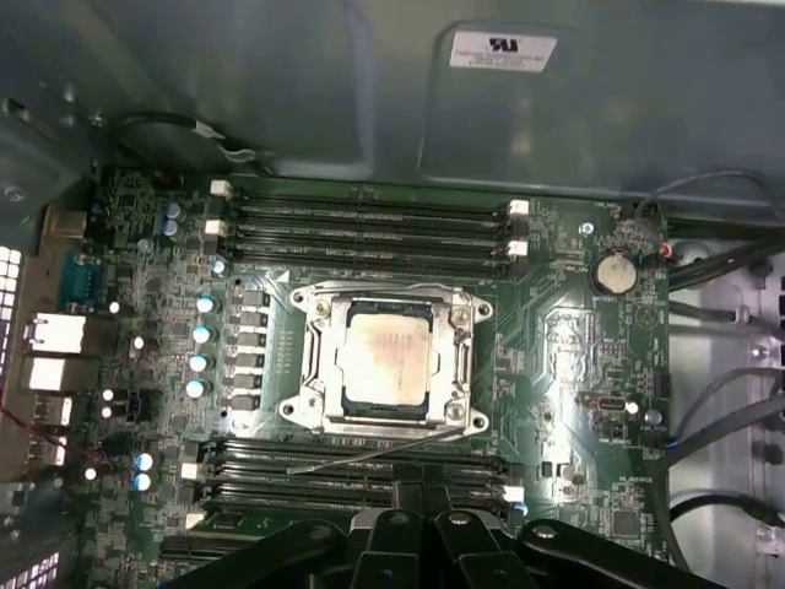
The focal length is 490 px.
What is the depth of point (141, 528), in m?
0.234
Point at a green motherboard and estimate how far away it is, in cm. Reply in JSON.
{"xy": [211, 257], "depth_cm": 25.1}
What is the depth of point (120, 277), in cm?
25.0
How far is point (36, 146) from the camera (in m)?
0.182
